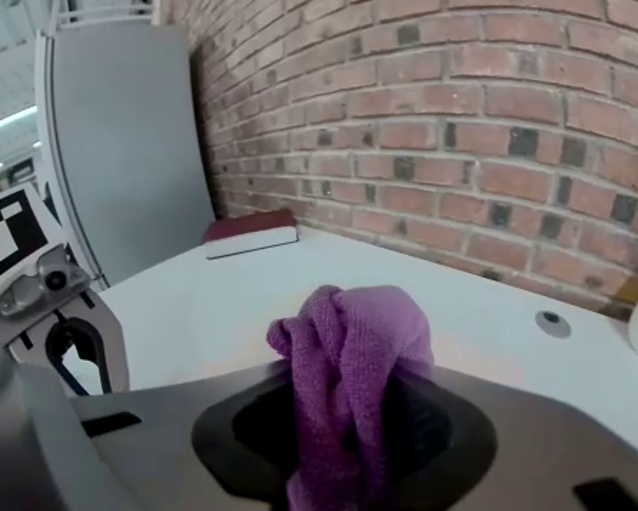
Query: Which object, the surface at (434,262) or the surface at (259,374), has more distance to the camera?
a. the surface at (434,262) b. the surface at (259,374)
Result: a. the surface at (434,262)
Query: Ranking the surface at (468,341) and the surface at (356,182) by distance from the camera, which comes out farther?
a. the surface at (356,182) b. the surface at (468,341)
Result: a. the surface at (356,182)
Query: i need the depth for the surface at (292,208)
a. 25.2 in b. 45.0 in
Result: a. 25.2 in
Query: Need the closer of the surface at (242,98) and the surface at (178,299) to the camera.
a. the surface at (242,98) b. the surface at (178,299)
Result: b. the surface at (178,299)
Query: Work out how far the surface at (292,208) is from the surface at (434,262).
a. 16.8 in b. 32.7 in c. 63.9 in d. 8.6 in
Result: a. 16.8 in
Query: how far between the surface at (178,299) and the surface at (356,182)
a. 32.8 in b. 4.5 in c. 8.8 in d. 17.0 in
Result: d. 17.0 in
